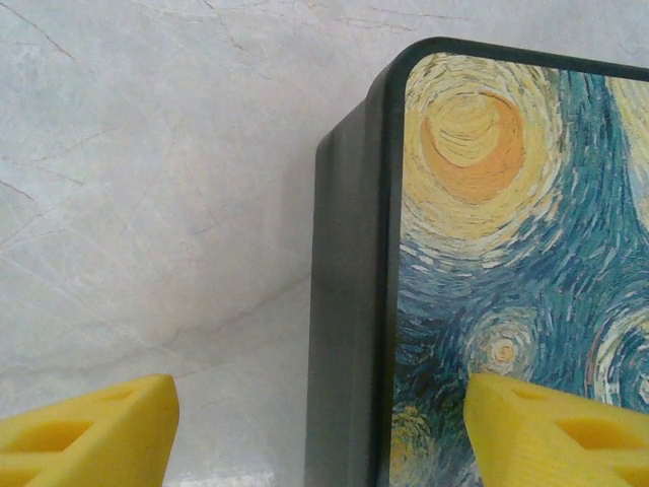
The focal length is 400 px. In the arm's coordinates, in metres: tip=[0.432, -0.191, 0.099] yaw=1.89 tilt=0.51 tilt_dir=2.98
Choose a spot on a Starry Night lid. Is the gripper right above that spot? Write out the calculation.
Starry Night lid: at (523, 284)
Spot straight below the gripper: (274, 327)
Offset right in the picture ≈ 0.047 m
Offset up in the picture ≈ 0.025 m
Picture right, in the arm's axes = (cos(yaw), sin(yaw)) = (cos(1.89), sin(1.89)) = (-0.314, 0.949)
Picture up, in the arm's axes = (-sin(yaw), cos(yaw)) = (-0.949, -0.314)
Move = offset right · picture right + offset up · picture up = 0.047 · (-0.314, 0.949) + 0.025 · (-0.949, -0.314) = (-0.038, 0.037) m
New position = tip + move = (0.432, -0.191) + (-0.038, 0.037) = (0.394, -0.154) m
Length of the move = √((-0.038)² + 0.037²) = 0.053 m
Lined up (within 0.02 m)? 0.053 ≥ 0.02, so no
